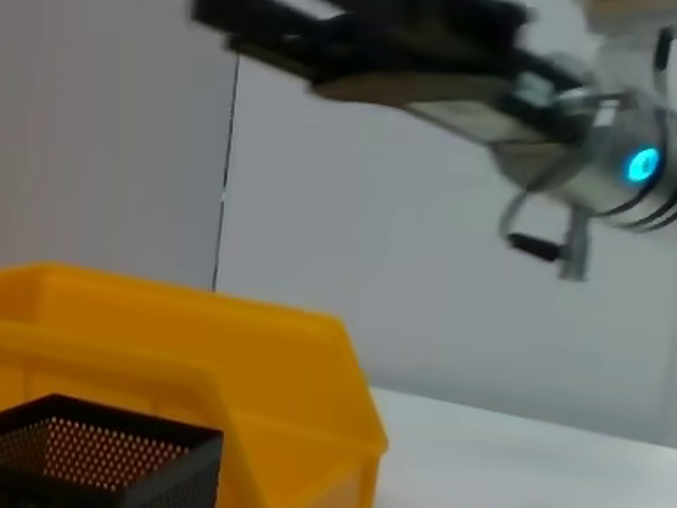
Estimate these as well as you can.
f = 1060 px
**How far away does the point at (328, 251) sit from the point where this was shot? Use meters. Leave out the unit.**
0.923

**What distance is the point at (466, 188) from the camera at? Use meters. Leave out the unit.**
0.880

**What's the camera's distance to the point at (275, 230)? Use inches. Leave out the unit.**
36.8

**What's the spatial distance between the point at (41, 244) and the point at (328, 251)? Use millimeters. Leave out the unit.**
277

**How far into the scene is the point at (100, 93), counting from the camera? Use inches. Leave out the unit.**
29.7

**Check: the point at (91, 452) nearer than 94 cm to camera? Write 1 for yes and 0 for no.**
1

